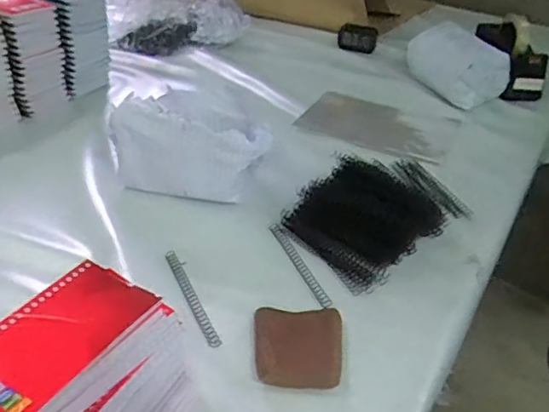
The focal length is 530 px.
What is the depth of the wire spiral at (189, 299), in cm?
58.9
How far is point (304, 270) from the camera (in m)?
0.638
